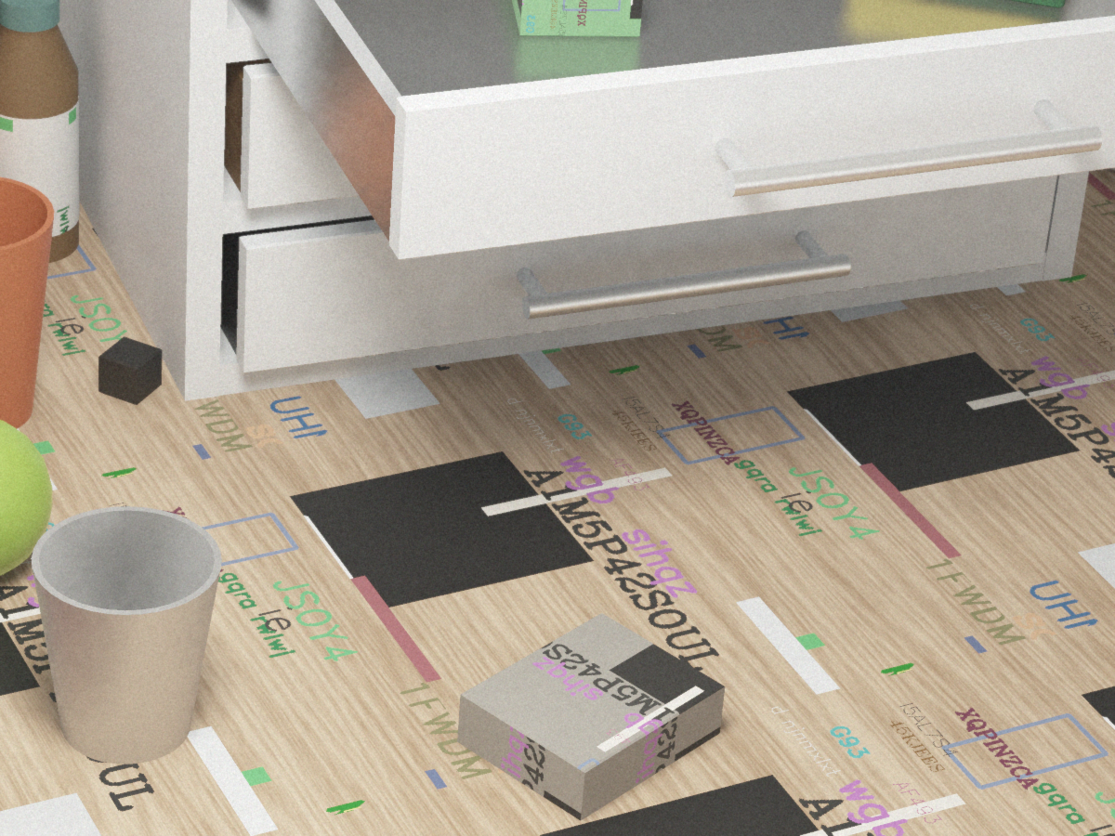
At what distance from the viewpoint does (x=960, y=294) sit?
6.114 feet

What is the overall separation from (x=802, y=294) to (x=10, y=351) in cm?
40.3

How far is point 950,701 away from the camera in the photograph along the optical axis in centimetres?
156.7

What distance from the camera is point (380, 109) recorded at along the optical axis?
1.465m

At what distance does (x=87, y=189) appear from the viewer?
6.106 ft

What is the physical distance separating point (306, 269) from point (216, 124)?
88 mm

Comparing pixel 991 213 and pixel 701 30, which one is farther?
pixel 991 213

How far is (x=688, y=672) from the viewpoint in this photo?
1528mm

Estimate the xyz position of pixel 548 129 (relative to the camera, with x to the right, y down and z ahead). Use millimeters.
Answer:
(-4, -116, 1456)

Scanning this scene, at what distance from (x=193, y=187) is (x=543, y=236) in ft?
0.810

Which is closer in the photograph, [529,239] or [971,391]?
[529,239]

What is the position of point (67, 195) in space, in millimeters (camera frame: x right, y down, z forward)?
(-245, -111, 1815)

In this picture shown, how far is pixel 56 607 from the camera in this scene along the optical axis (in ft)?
4.753

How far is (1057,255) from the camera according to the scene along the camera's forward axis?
1876 millimetres

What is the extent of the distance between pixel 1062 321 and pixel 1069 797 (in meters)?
0.393

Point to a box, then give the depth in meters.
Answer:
[590,715], 1.498 meters

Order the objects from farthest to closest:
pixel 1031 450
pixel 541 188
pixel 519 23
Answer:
pixel 1031 450 > pixel 519 23 > pixel 541 188

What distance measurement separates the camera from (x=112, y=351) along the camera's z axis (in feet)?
5.644
